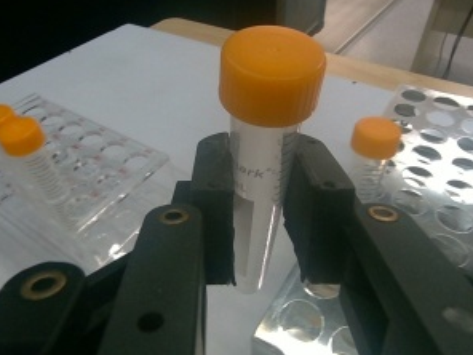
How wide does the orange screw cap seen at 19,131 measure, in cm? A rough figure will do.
2
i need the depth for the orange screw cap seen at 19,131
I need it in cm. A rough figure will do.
18
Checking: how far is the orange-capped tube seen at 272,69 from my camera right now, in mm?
57
